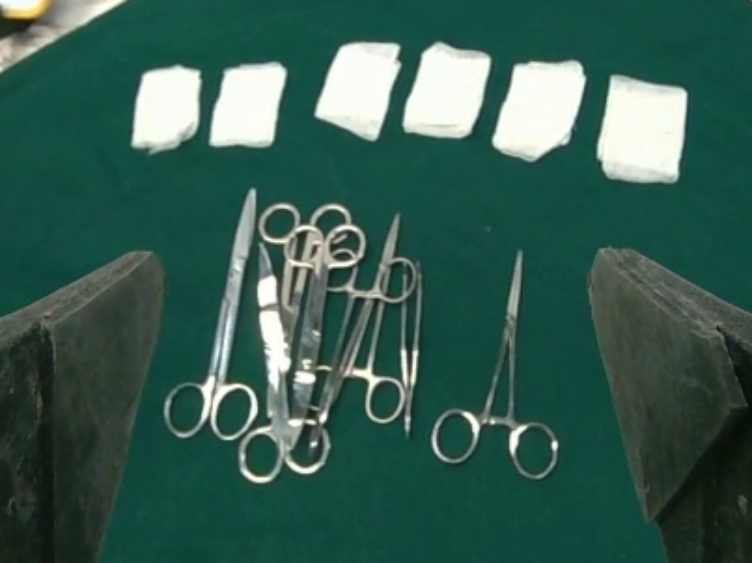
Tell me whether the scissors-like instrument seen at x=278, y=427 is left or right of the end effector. left
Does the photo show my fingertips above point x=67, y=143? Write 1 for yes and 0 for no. 0
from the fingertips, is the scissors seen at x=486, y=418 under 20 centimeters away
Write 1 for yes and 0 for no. 0
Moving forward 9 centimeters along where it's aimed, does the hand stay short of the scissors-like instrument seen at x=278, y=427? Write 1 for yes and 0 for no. 0
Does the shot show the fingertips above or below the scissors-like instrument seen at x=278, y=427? above
